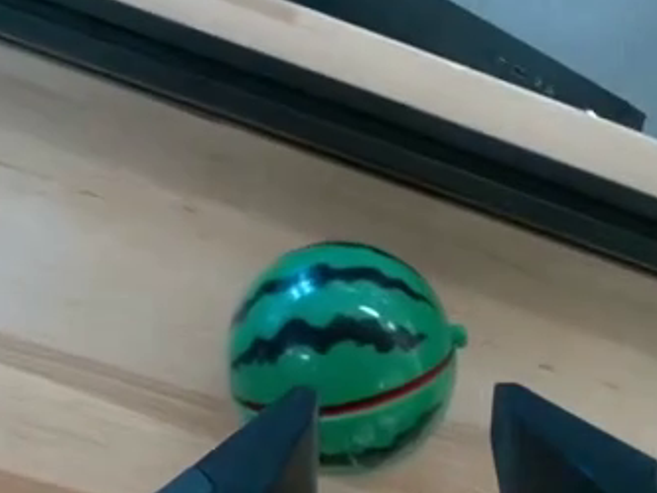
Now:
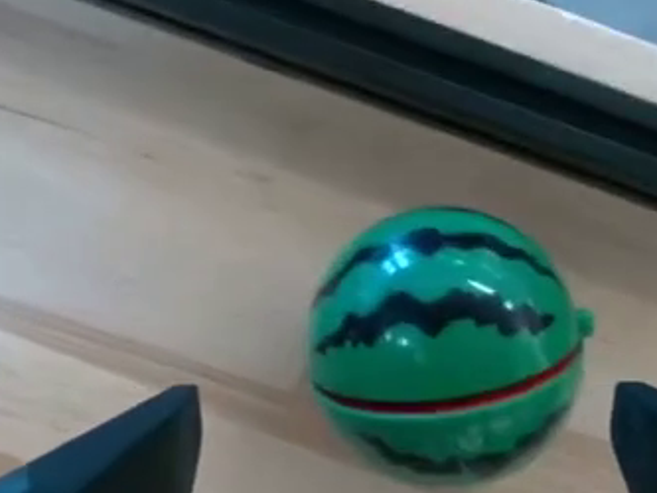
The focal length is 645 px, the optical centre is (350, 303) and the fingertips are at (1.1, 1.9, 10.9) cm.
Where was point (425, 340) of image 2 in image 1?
[318, 358]
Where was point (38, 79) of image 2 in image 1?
out of view
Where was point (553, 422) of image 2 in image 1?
[427, 420]
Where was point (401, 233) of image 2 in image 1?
[300, 268]
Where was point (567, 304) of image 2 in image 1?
[441, 323]
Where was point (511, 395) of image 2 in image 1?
[392, 399]
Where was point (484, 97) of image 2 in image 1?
[374, 142]
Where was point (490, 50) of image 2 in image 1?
[377, 101]
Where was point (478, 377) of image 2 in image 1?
[364, 385]
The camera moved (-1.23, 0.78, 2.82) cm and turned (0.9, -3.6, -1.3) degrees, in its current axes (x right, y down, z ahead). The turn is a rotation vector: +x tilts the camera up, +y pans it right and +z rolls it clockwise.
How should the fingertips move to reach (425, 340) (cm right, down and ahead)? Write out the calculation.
Same point in image 1: (318, 358)
Lens distortion: small
With the camera's turn undone = (318, 358) rotated by (-0.9, 3.6, 1.3) degrees = (357, 368)
Disparity in x = 357 - 425 = -68 px
Pixels from centre = 357 - 350 = 7 px
Depth = (focal length × move right - pixels from centre × move ahead) / disparity = (645 × (-1.23) - 7 × 2.82) / (-68) = (-793.35 - 19.74) / (-68) = -813.09 / (-68) = 12.0 cm
Right of the camera = (x - centre x) × depth / focal length = (425 - 350) × 12.0 / 645 = 1.4 cm
Down from the camera = (y - centre y) × depth / focal length = (340 - 303) × 12.0 / 645 = 0.7 cm
Offset = (right, down, depth) - fingertips = (1.4, 0.7, 12.0) - (1.1, 1.9, 10.9) = (0.3, -1.2, 1.1) cm
Would closing now pinch that exact spot? maybe
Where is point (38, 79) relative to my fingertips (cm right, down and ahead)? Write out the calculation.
Same point in image 1: out of view, so can't triangulate
Estimated depth ≈ 18.6 cm
Right of the camera = (x - centre x) × depth / focal length = (38 - 350) × 18.6 / 645 = -9.0 cm
Down from the camera = (y - centre y) × depth / focal length = (79 - 303) × 18.6 / 645 = -6.5 cm
Offset = (right, down, depth) - fingertips = (-9.0, -6.5, 18.6) - (1.1, 1.9, 10.9) = (-10.1, -8.4, 7.7) cm
Would closing now pinch that exact spot? no
